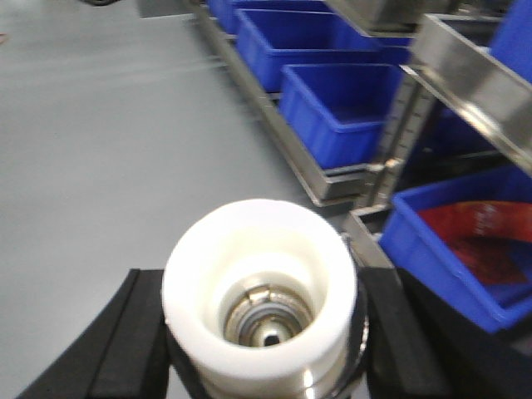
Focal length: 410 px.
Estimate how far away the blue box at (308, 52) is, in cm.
159.2
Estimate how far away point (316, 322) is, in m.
0.097
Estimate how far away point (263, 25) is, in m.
1.654
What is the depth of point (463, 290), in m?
0.840
